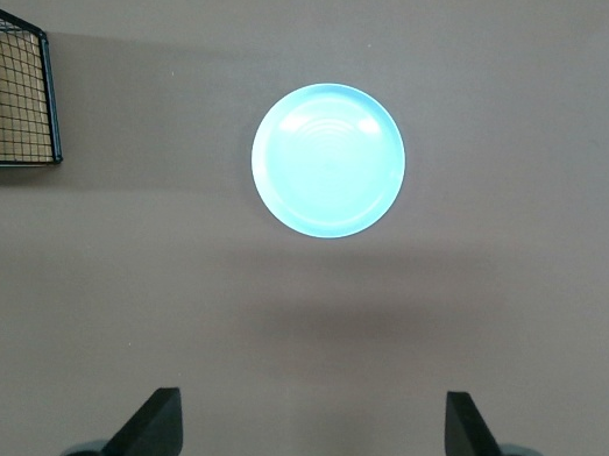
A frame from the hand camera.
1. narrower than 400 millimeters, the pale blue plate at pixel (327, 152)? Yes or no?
yes
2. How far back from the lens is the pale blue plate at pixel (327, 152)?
About 0.559 meters.
